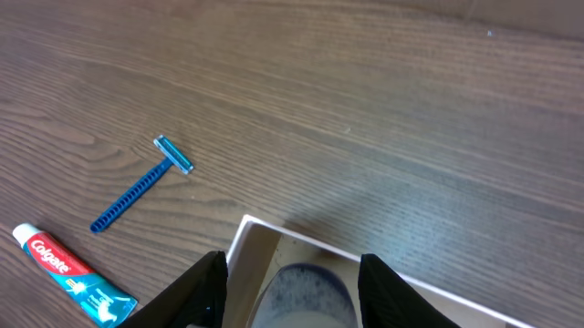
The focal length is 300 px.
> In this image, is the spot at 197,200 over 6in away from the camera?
Yes
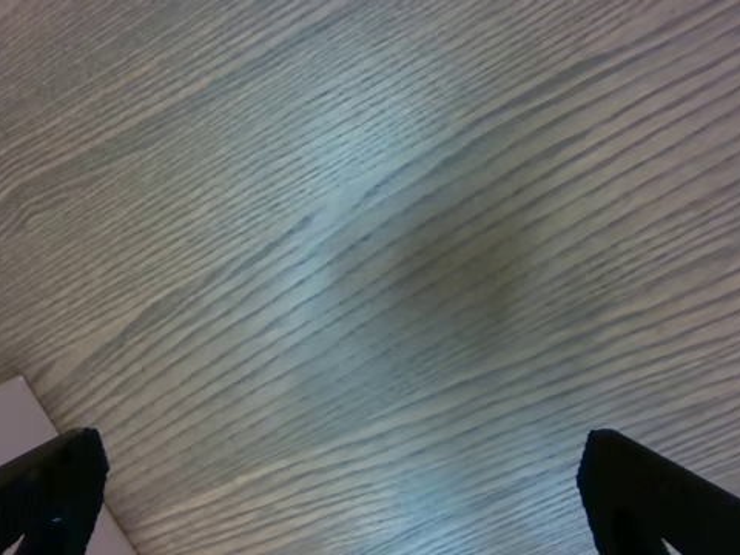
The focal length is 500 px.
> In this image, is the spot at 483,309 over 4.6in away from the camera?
Yes
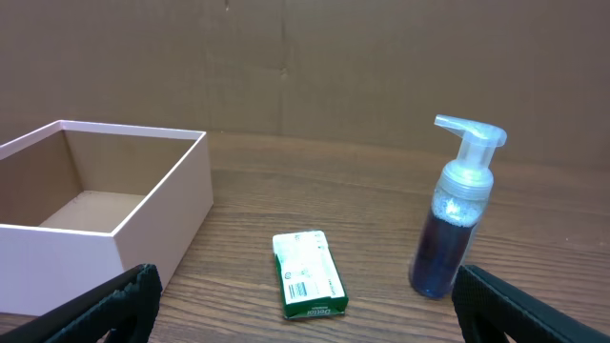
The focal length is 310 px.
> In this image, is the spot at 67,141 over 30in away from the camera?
No
